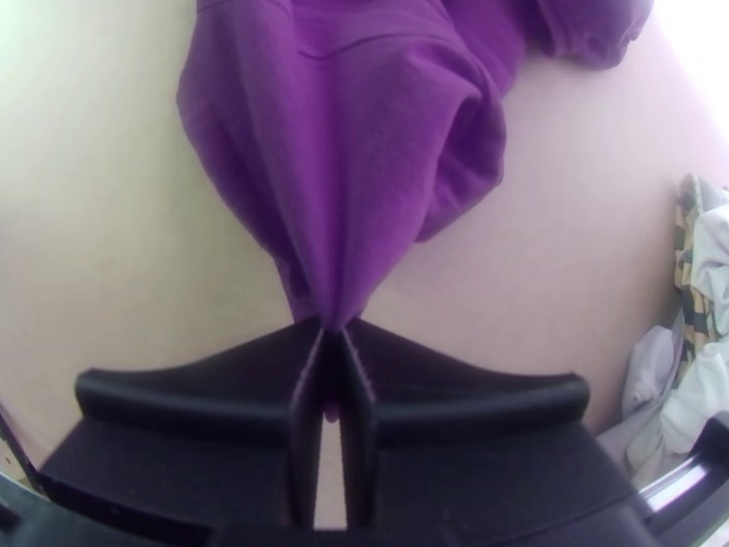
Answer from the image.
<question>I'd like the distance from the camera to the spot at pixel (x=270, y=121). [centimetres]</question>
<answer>Somewhere near 11.1 cm.</answer>
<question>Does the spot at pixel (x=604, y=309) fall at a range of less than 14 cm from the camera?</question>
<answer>nope</answer>
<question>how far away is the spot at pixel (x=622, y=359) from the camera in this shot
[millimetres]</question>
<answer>205 mm from the camera.</answer>
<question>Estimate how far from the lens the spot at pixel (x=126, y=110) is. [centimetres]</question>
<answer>I'd say 14.7 cm.</answer>
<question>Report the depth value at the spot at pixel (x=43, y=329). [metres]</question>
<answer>0.144 m or so.</answer>
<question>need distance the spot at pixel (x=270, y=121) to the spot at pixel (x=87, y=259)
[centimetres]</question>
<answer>Estimated: 12.6 cm.</answer>
